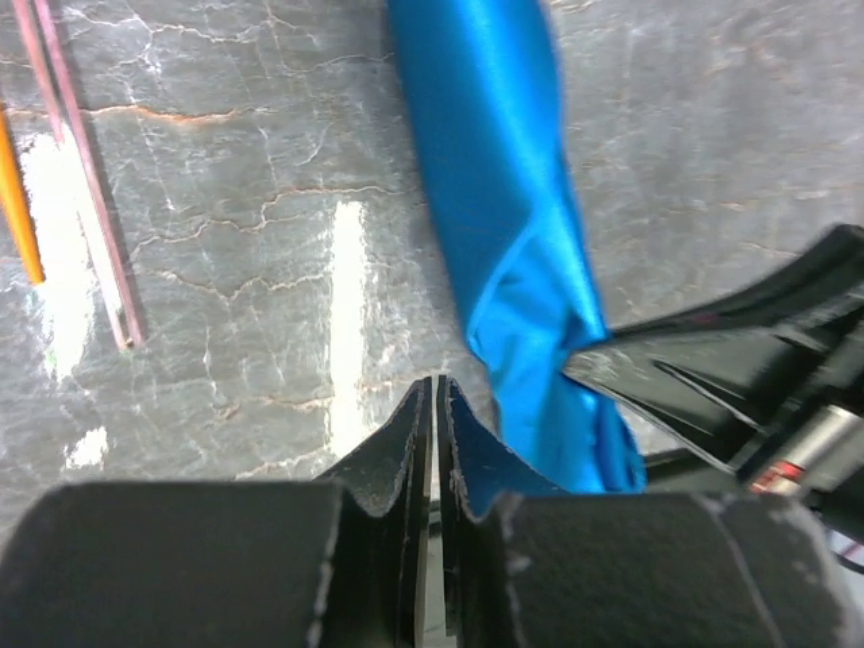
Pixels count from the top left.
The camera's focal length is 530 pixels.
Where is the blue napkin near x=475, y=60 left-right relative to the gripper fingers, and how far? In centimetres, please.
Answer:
right by 1.4 cm
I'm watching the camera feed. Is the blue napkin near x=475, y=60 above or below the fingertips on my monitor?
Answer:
above
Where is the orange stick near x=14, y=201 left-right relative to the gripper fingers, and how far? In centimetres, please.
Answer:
left by 13.8 cm
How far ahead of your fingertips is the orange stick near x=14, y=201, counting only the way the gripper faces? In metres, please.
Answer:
0.060 m
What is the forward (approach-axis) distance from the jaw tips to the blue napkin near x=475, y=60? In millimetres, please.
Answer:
95 mm
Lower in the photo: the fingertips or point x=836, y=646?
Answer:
point x=836, y=646
